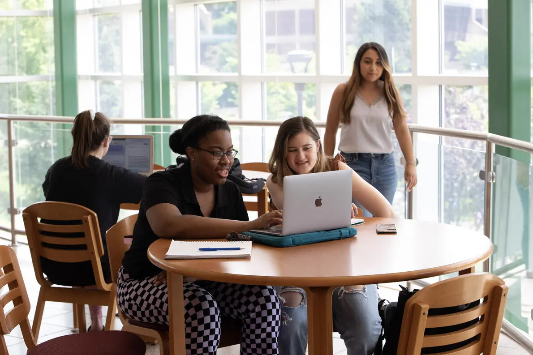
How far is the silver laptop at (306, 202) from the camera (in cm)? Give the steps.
Opposite edges: (270, 229), (353, 172)
Real size across the line of sight ≈ 34.4 cm
Apparent size = √((353 - 270)² + (229 - 172)²) = 101 px
Focal length ≈ 1130 px
Depth = focal length · real size / apparent size = 1130 · 34.4 / 101 = 384.9 cm
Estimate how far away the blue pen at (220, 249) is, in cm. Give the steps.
Opposite edges: (198, 249), (241, 249)
Real size across the line of sight ≈ 14.1 cm
Apparent size = 241 - 198 = 43 px
Depth = focal length · real size / apparent size = 1130 · 14.1 / 43 = 370.5 cm
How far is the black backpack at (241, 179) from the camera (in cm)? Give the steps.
Opposite edges: (230, 168), (260, 191)
Real size across the line of sight ≈ 21.6 cm
Apparent size = √((260 - 230)² + (191 - 168)²) = 38 px
Depth = focal length · real size / apparent size = 1130 · 21.6 / 38 = 642.3 cm
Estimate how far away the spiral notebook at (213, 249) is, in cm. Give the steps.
Opposite edges: (167, 249), (251, 249)
Real size across the line of sight ≈ 27.5 cm
Apparent size = 251 - 167 = 84 px
Depth = focal length · real size / apparent size = 1130 · 27.5 / 84 = 369.9 cm
